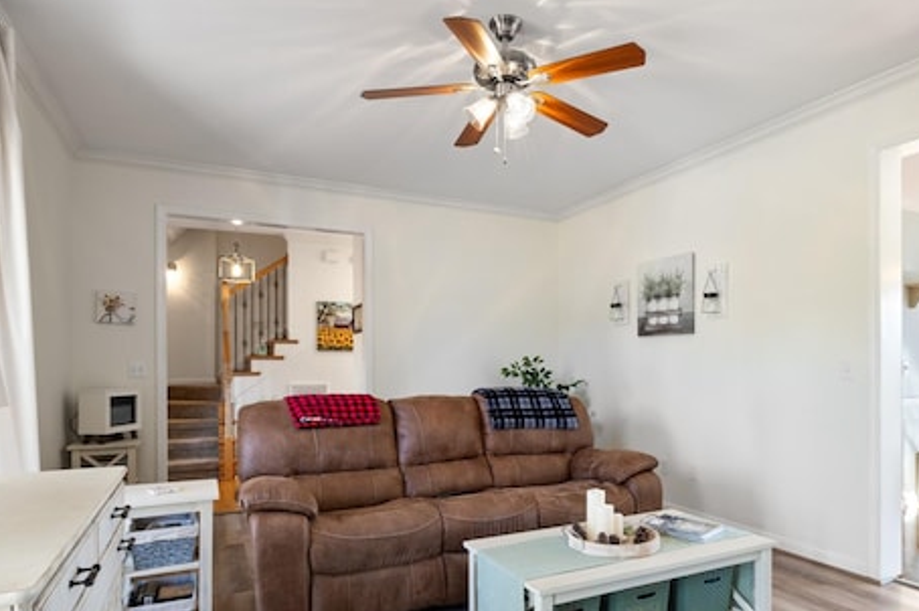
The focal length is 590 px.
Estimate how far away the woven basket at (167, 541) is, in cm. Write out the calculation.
Opposite edges: (128, 539), (198, 538)
Physical size ≈ 28.4 cm
Size in the image = √((198 − 128)² + (539 − 538)²) = 70 px
Distance from the camera = focal length × physical size ÷ size in the image = 590 × 28.4 ÷ 70 = 239.4 cm
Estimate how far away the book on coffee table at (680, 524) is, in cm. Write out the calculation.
Opposite edges: (647, 516), (719, 536)
Physical size ≈ 32.3 cm
Size in the image = √((719 − 647)² + (536 − 516)²) = 75 px
Distance from the camera = focal length × physical size ÷ size in the image = 590 × 32.3 ÷ 75 = 254.1 cm
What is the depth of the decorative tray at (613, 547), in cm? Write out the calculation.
Opposite edges: (566, 540), (660, 543)
Physical size ≈ 37.0 cm
Size in the image = √((660 − 566)² + (543 − 540)²) = 94 px
Distance from the camera = focal length × physical size ÷ size in the image = 590 × 37.0 ÷ 94 = 232.2 cm
